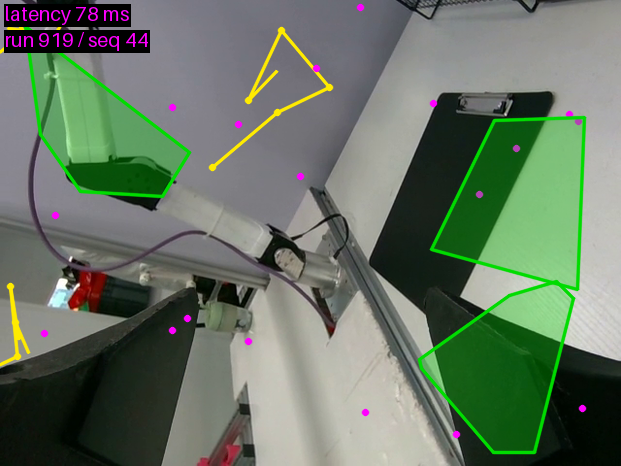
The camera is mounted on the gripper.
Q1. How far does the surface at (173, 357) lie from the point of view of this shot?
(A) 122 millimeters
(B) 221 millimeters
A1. A

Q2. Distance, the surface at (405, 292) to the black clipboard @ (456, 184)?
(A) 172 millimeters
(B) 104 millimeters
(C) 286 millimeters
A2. A

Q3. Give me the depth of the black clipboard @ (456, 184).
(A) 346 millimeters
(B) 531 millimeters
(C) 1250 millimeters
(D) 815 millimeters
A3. B

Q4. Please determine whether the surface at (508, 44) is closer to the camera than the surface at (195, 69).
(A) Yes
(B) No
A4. A

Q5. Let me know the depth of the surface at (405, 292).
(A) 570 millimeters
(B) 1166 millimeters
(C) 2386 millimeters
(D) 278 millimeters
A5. A

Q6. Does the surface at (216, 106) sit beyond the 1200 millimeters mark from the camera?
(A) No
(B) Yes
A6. A

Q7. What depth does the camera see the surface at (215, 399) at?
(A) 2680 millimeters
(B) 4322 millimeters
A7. A

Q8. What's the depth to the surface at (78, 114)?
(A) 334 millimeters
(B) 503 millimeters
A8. B

